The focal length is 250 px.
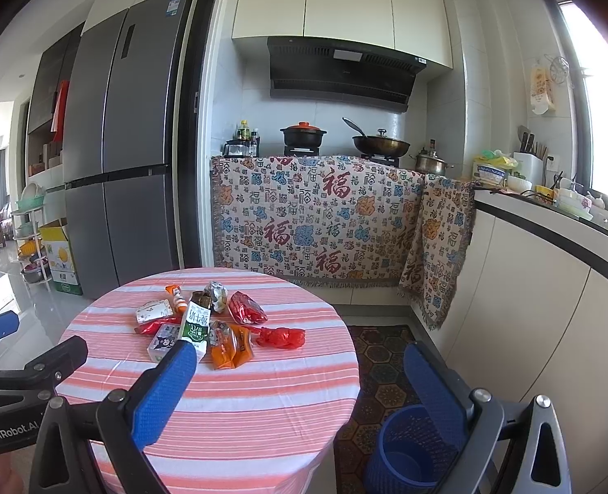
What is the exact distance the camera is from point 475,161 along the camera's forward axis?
42.48 inches

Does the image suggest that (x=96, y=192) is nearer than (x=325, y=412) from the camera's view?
No

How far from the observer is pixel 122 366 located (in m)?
0.341

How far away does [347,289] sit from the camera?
1275mm

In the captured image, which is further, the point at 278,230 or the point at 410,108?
the point at 410,108

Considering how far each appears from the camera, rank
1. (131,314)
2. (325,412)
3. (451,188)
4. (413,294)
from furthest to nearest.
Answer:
1. (413,294)
2. (451,188)
3. (131,314)
4. (325,412)

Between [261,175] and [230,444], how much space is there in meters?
1.001

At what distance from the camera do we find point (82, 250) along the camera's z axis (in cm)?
111.6

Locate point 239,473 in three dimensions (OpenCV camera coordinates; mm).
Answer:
(-82, 285, 214)

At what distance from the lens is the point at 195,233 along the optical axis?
43.02 inches

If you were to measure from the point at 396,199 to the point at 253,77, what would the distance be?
1.256 m

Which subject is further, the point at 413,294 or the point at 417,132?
the point at 417,132

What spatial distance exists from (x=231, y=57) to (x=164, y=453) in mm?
1637

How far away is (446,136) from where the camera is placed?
50.30 inches

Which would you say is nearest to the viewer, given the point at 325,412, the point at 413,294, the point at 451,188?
the point at 325,412

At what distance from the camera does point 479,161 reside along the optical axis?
104.7 cm

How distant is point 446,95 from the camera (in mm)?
1204

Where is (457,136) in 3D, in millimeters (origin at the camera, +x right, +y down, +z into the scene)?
(884, -654, 1160)

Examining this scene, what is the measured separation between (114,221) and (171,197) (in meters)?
0.399

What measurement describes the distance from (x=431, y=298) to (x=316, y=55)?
148.3 cm

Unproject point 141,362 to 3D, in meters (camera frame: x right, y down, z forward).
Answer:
(-0.309, 0.211, 0.366)

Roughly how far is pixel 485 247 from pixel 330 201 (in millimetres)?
677

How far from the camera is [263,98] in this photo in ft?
4.833
